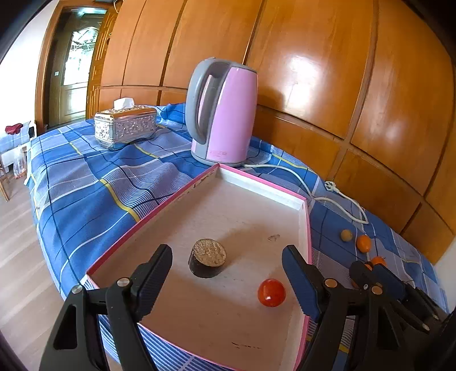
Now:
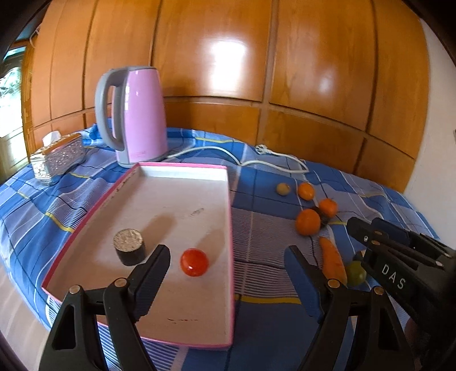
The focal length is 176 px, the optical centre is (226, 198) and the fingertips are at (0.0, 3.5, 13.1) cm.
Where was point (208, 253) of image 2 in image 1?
[285, 287]
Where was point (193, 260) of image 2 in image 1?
[273, 292]
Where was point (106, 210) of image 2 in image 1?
[179, 205]
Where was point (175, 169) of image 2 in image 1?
[257, 184]
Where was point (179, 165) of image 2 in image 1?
[261, 181]
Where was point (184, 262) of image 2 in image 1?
[264, 290]
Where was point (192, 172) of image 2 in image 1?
[272, 192]
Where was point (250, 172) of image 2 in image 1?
[321, 209]
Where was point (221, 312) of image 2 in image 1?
[282, 346]
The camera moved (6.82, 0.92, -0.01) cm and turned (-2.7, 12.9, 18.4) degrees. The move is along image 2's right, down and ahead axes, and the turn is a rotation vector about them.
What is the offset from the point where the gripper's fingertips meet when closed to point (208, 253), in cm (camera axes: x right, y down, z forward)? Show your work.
In image 1: (285, 287)
Lens distortion: too large to triangulate
Depth ~ 19.2 cm
Right of the camera ~ -2.0 cm
Down from the camera ~ 6.3 cm
From the fingertips = (right, down, depth) - fingertips = (-2.0, 6.3, 19.2) - (0.0, 3.5, 13.1) = (-2.0, 2.8, 6.1) cm
Would closing now pinch that exact spot? no
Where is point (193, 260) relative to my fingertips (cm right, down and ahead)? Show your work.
In image 1: (273, 292)
Lens distortion: too large to triangulate
Depth ~ 15.5 cm
Right of the camera ~ -3.1 cm
Down from the camera ~ 5.8 cm
From the fingertips = (right, down, depth) - fingertips = (-3.1, 5.8, 15.5) - (0.0, 3.5, 13.1) = (-3.1, 2.3, 2.4) cm
Would closing now pinch that exact spot? no
